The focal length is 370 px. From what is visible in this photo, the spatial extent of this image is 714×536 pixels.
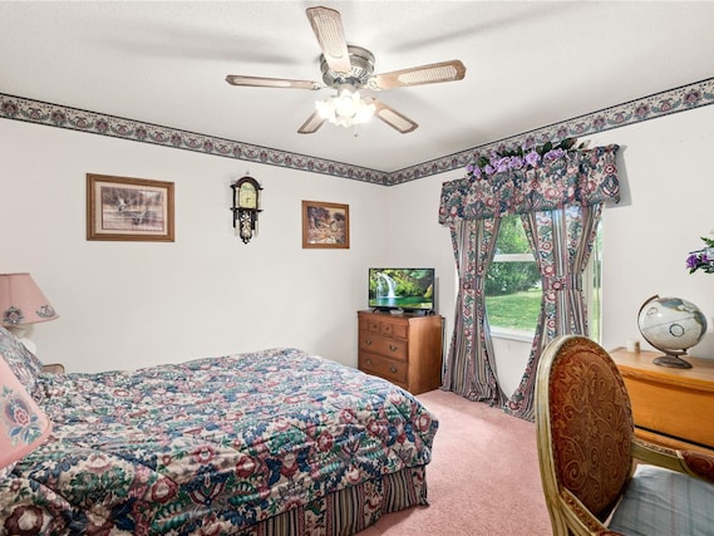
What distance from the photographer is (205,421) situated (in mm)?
1725

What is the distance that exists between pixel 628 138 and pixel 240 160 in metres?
3.29

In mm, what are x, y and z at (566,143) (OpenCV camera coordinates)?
(1720, -1022, 3070)

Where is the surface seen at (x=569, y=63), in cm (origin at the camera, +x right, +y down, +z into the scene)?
(125, -120, 220)

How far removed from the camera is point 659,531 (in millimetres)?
1130

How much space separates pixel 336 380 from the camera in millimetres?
2272

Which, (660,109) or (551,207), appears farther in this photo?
(551,207)

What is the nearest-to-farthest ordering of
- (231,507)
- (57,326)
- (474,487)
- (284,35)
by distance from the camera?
(231,507)
(284,35)
(474,487)
(57,326)

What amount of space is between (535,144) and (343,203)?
6.83 feet

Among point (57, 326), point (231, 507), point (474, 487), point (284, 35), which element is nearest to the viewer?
point (231, 507)

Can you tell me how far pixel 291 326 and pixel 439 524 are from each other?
243 centimetres

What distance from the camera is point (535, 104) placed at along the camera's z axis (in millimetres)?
2776

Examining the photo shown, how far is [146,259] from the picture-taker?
315 centimetres

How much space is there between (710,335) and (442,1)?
8.58 ft

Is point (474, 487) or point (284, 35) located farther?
point (474, 487)

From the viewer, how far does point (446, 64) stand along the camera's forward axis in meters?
1.67

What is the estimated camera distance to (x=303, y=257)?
4081 mm

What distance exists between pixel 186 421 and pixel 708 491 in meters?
2.03

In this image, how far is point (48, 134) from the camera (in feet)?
8.97

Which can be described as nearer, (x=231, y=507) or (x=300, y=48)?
(x=231, y=507)

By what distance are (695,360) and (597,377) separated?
173cm

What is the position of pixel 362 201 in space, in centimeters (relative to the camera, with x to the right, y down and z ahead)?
(6, -83, 459)

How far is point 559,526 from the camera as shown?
1041 millimetres
